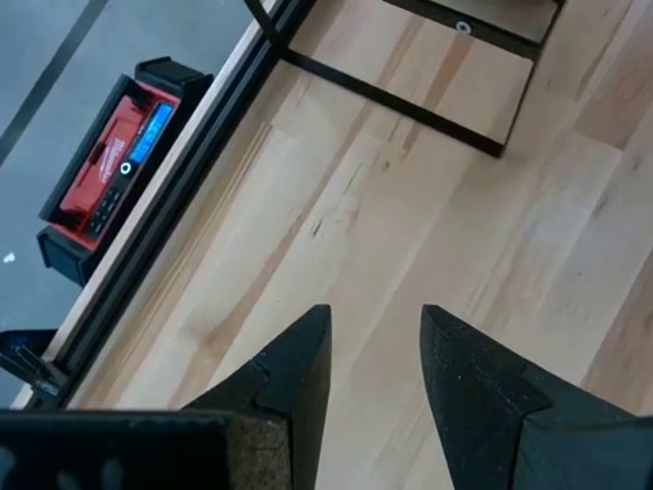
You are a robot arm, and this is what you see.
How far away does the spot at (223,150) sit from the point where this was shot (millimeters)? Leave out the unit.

374

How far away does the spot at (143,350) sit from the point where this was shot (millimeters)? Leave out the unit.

356

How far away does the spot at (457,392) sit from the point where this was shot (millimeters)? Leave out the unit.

80

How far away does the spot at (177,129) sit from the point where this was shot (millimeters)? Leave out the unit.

960

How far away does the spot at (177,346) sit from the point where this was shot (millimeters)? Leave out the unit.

350

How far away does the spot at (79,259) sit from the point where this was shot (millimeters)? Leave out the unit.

906

